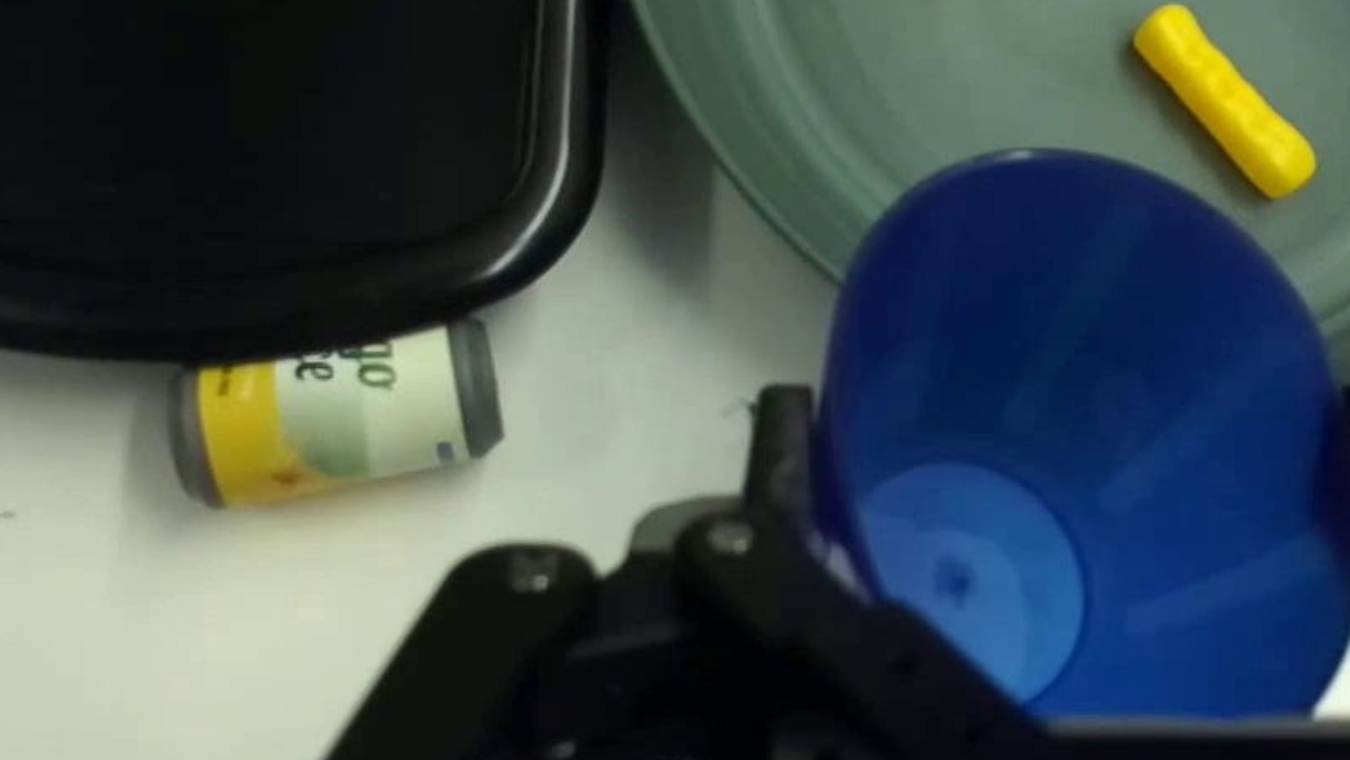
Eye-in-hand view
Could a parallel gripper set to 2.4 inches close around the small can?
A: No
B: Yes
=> B
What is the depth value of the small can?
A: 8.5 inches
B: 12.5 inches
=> A
